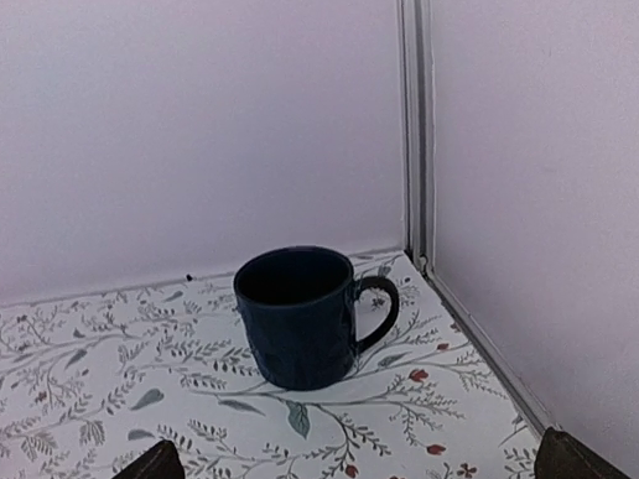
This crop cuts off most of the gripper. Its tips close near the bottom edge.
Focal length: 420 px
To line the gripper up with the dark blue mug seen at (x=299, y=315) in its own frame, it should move 3.9 cm to the left and 6.7 cm down.
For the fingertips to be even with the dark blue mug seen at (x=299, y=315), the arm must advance 16.6 cm.
